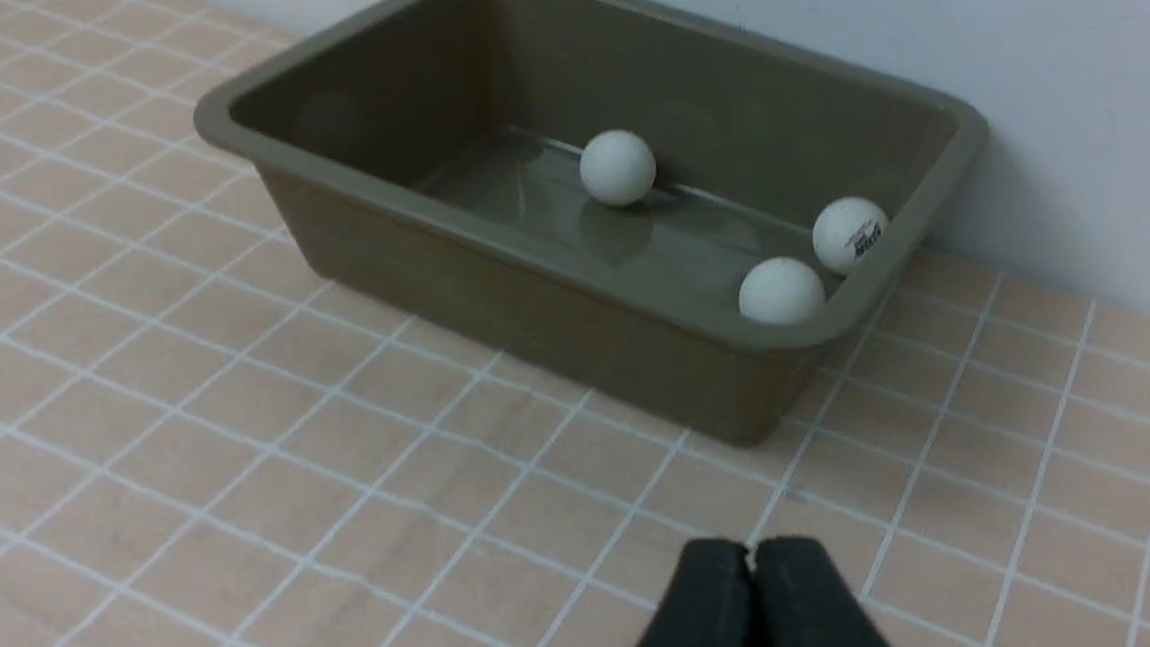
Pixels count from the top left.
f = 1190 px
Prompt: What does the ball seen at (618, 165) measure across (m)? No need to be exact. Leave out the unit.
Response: 0.04

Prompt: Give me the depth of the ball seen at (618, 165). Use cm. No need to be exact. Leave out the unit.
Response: 62

